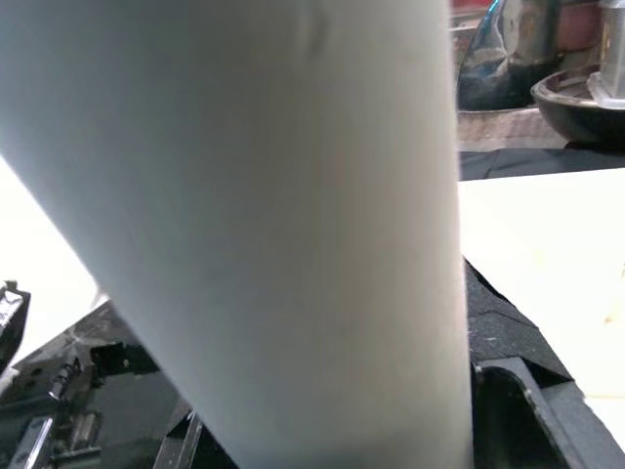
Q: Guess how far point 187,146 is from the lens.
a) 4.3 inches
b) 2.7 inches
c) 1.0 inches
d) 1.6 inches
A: d
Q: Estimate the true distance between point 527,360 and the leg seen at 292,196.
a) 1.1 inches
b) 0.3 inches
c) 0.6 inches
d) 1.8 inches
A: d
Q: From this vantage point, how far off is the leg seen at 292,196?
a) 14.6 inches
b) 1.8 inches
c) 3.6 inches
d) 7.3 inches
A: b
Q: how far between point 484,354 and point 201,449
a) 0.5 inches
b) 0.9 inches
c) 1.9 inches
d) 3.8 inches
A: c
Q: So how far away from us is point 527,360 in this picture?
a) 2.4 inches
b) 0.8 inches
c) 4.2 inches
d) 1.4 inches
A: a
